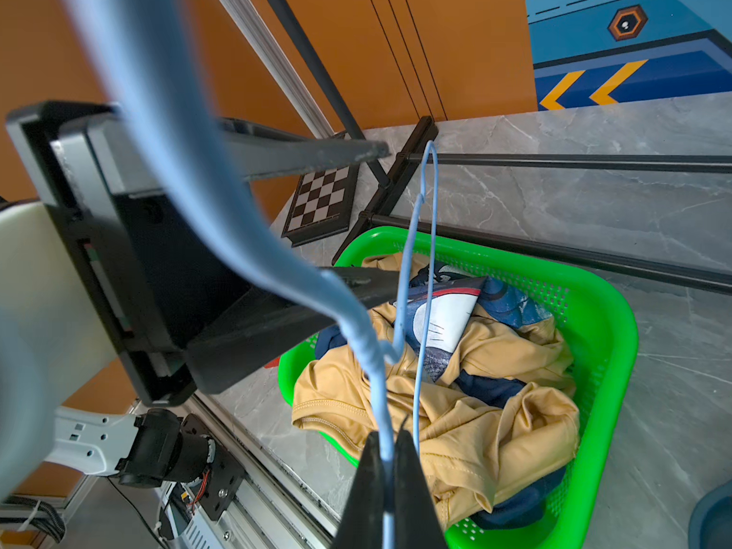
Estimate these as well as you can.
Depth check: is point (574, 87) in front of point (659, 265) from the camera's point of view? No.
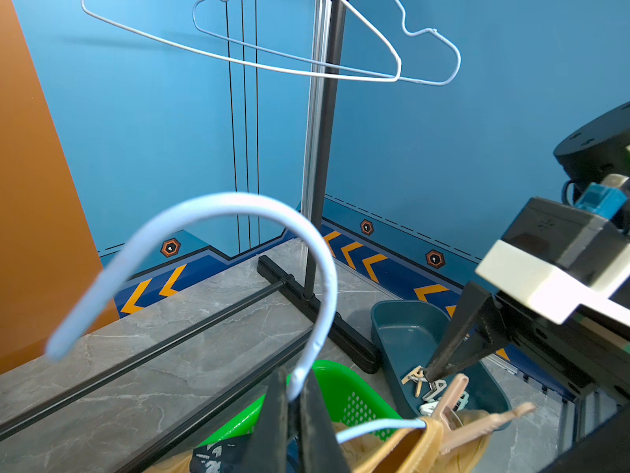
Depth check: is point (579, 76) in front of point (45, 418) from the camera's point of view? No.
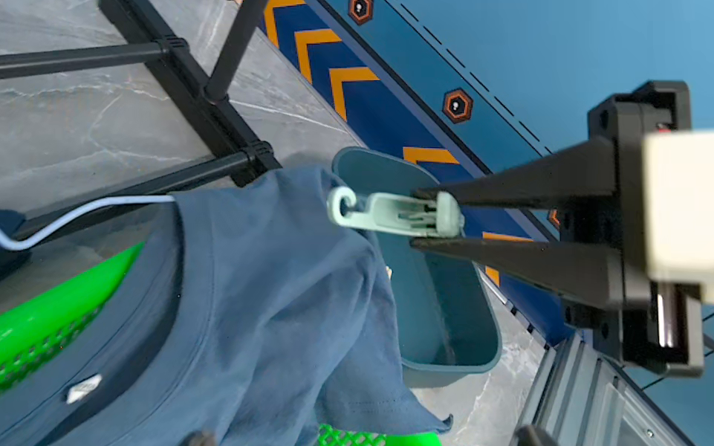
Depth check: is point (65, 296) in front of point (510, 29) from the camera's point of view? Yes.
